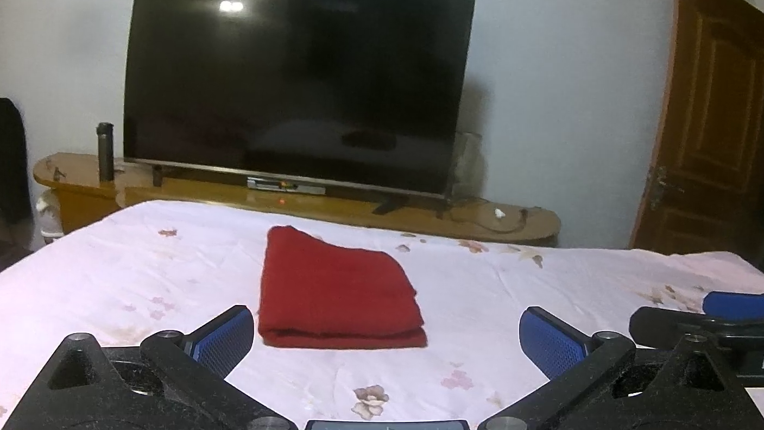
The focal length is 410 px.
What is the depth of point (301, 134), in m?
1.330
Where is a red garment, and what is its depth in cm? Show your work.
Pixel: (336, 291)
Edges: (260, 286), (416, 291)
Apparent size = √((416 - 260)² + (291 - 286)²) = 156 px
Actual size ≈ 22.6 cm
Distance = focal length · actual size / apparent size = 410 · 22.6 / 156 = 59.4 cm
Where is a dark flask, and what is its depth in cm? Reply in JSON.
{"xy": [106, 152], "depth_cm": 120.8}
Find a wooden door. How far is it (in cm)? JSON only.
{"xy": [714, 119], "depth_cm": 141.3}
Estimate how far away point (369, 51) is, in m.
1.247
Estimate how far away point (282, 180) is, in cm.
138.2
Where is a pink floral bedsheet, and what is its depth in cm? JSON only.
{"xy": [117, 272], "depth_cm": 54.5}
